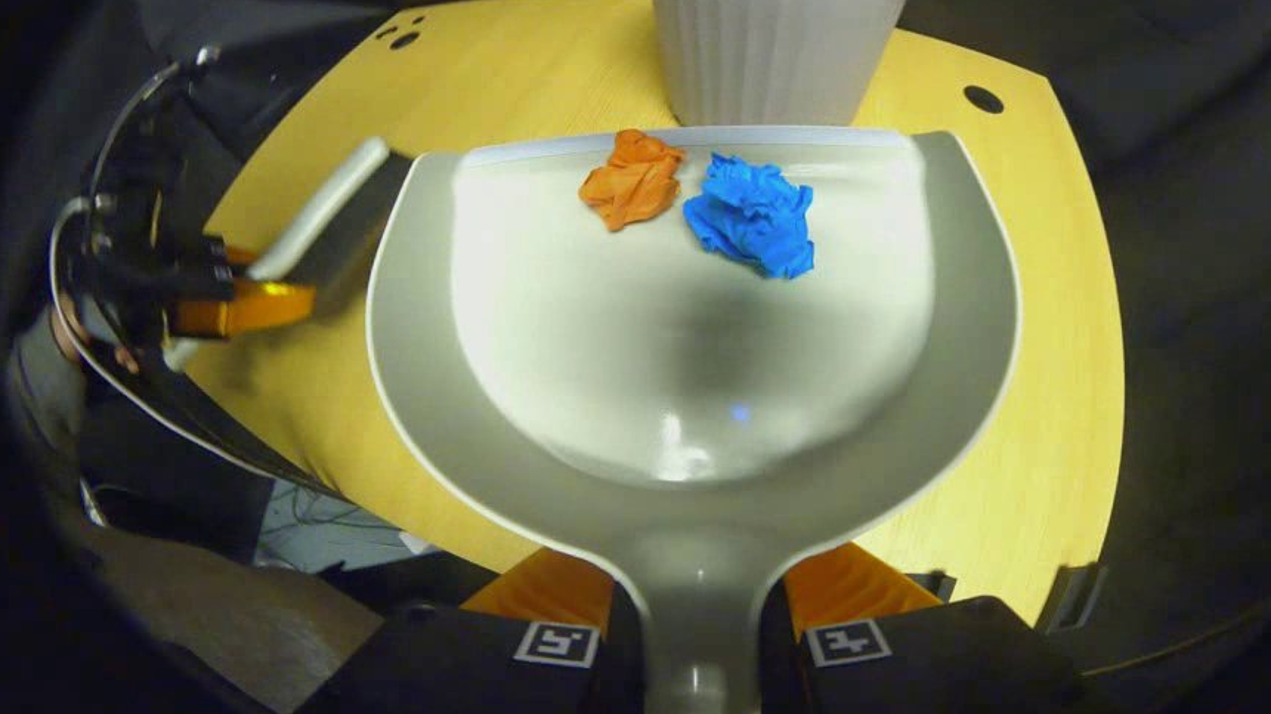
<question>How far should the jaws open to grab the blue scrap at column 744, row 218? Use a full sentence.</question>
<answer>To grasp the blue scrap at column 744, row 218, the gripper must open about 4.1cm.</answer>
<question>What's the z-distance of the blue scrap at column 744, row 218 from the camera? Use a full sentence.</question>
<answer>The range from the camera to the blue scrap at column 744, row 218 is 16.3cm.</answer>
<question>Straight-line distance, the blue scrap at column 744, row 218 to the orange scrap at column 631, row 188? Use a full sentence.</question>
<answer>Between the blue scrap at column 744, row 218 and the orange scrap at column 631, row 188, the distance is 4.4cm.</answer>
